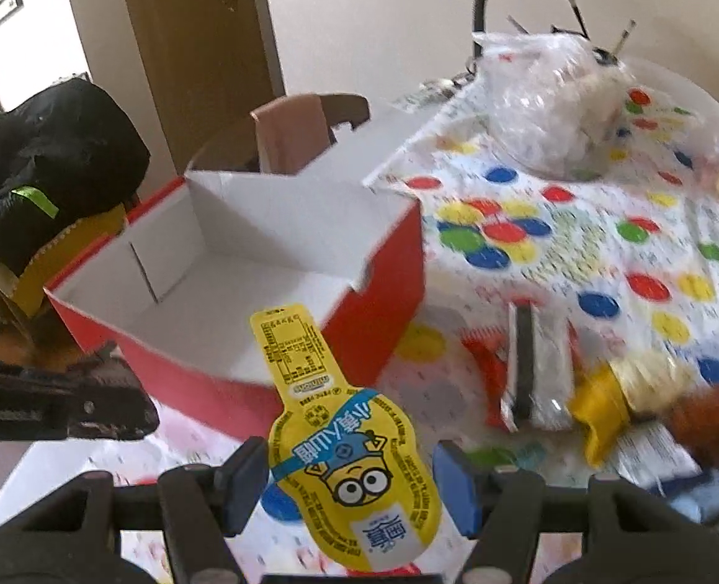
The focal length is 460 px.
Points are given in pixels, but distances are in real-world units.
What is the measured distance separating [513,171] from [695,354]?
35.6cm

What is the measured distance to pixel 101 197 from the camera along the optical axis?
1639mm

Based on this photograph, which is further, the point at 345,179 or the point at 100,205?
the point at 100,205

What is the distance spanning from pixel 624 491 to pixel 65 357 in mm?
1847

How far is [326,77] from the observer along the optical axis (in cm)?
120.5

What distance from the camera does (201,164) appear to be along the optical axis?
0.759 metres

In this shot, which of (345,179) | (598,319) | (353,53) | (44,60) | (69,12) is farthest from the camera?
(44,60)

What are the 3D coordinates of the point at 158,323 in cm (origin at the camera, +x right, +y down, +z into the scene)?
(-20.9, 3.0, 45.0)

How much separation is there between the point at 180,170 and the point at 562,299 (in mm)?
2229

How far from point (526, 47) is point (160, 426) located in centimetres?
66.6

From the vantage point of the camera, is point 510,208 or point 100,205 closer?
point 510,208

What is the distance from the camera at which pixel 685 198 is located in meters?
0.527

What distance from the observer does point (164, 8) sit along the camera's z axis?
180.9 cm

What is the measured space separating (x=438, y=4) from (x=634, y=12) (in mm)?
457

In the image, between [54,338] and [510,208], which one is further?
[54,338]

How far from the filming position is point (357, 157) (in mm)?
697

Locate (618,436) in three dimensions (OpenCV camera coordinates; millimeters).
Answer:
(180, 96, 273)

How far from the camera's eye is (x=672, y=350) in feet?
1.129

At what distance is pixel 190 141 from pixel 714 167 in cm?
229.9

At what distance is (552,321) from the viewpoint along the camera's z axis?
12.90 inches

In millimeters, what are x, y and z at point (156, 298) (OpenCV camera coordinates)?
(-221, 3, 471)

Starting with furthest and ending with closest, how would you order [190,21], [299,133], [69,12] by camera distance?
[190,21], [69,12], [299,133]

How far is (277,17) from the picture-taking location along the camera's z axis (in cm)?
113.8
